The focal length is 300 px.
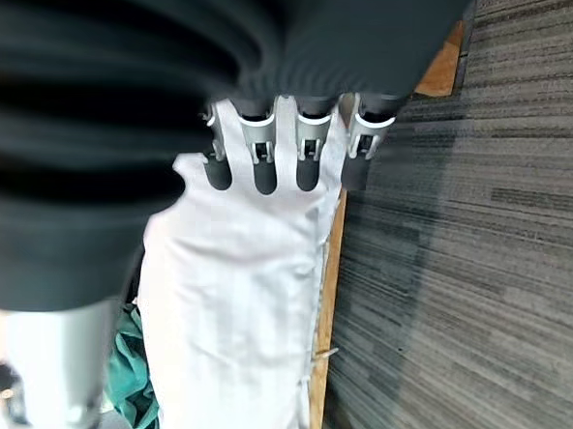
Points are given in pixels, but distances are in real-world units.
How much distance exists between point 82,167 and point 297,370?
0.551 meters

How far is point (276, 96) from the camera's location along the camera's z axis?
9.0 cm

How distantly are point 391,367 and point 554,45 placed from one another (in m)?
0.807

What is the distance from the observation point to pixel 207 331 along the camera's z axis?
433 millimetres

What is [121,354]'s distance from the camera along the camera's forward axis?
480 millimetres

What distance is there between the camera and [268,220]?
421mm

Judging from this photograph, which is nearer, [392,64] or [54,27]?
[54,27]

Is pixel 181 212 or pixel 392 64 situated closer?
pixel 392 64

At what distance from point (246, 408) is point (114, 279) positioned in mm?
504

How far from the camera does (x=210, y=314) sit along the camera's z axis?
1.394ft

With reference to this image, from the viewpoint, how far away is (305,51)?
6.9 cm

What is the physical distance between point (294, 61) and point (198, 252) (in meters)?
0.350

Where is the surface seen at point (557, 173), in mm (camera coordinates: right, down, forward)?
(474, -70, 559)

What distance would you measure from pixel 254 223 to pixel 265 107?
0.295 m

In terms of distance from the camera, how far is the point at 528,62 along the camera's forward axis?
0.581 meters

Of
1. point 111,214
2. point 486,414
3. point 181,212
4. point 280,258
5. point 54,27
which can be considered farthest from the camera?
point 486,414

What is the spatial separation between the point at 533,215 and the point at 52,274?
0.731 metres

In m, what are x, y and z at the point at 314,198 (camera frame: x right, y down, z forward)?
(0.041, -0.023, 0.459)

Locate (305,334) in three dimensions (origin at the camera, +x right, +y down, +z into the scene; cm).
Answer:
(3.3, 20.9, 51.8)

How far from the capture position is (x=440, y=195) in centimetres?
72.0

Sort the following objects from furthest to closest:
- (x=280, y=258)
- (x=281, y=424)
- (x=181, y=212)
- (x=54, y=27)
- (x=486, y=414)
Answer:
(x=486, y=414) → (x=281, y=424) → (x=280, y=258) → (x=181, y=212) → (x=54, y=27)

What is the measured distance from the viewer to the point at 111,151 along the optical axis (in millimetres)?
59

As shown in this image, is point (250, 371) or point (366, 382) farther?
point (366, 382)
